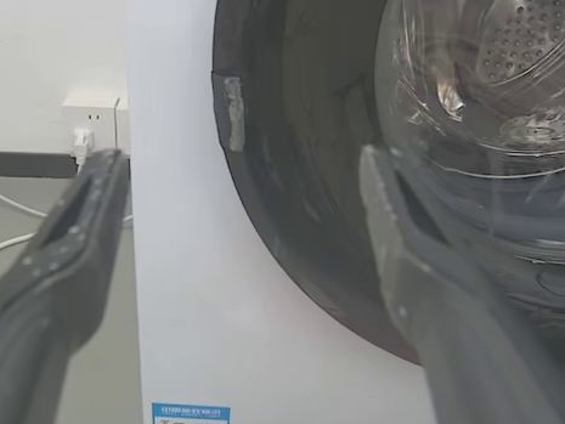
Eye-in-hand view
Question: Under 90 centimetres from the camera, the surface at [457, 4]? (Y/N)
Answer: Y.

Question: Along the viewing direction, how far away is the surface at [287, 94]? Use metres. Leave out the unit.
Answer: 0.347

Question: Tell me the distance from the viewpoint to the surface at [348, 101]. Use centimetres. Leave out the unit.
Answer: 36.3

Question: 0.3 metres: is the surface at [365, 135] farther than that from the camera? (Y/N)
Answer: Y.

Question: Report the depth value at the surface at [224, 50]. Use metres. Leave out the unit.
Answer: 0.325

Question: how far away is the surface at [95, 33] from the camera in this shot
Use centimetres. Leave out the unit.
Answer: 95.4

